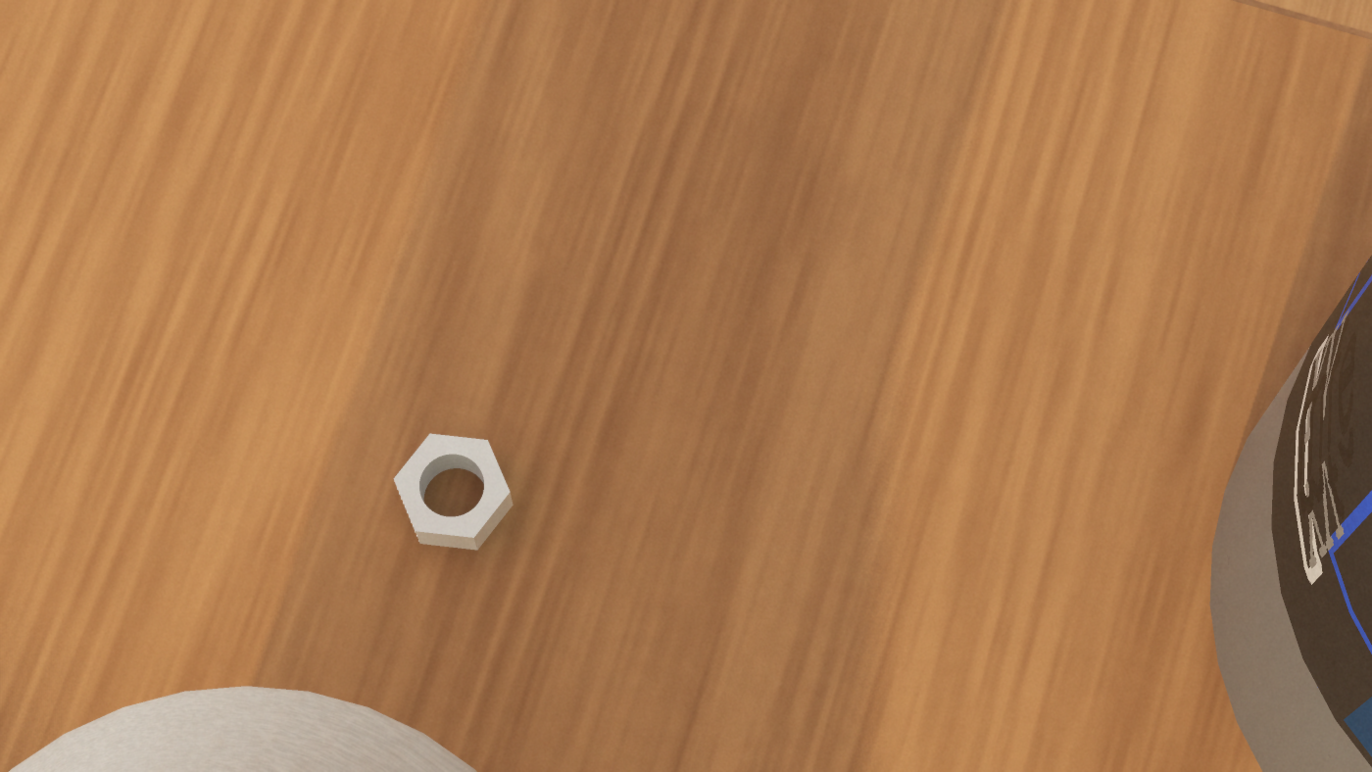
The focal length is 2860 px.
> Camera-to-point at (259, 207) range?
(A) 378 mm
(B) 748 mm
(A) 378 mm
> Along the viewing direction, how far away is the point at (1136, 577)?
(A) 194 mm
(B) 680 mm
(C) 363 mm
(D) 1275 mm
(C) 363 mm
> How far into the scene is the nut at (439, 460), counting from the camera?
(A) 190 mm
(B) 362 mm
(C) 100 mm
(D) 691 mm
(B) 362 mm
